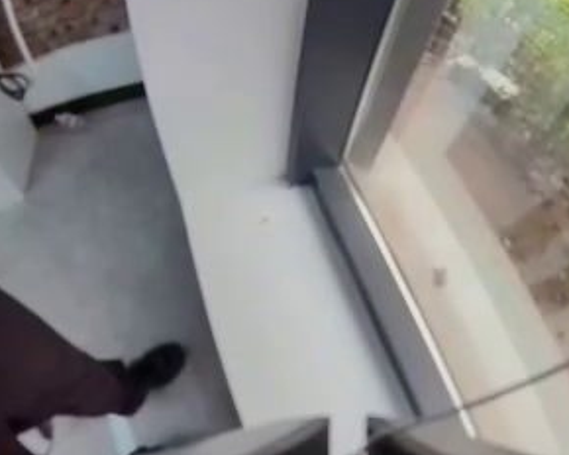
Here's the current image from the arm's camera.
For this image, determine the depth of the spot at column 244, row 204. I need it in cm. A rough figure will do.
69

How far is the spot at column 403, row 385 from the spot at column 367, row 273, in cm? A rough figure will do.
23

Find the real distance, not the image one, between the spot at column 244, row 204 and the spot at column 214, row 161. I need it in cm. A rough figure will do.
12

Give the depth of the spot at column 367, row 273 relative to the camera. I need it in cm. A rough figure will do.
55

